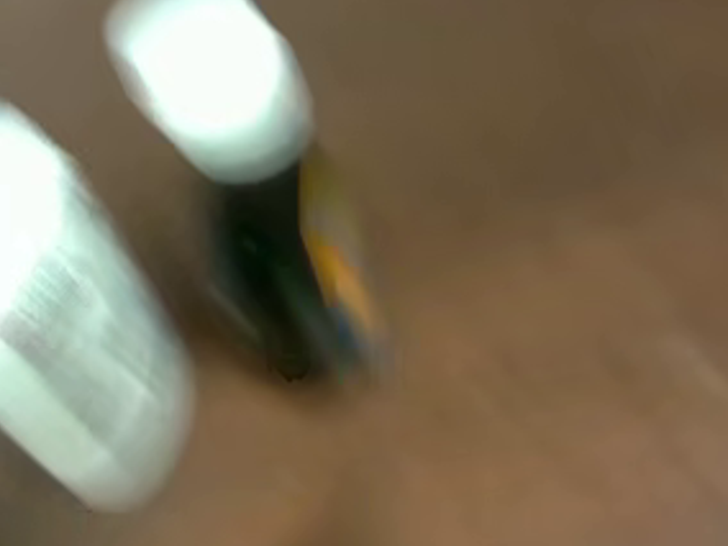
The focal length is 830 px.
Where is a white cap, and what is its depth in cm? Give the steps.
Location: (196, 47)
Opposite edges: (155, 122), (271, 25)
Size in the image = √((271 − 155)² + (122 − 25)²) = 151 px
True size ≈ 3.1 cm
Distance from the camera = focal length × true size / size in the image = 830 × 3.1 / 151 = 17.0 cm
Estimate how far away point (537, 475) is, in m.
0.21
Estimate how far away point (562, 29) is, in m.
0.31
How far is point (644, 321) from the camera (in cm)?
23.0
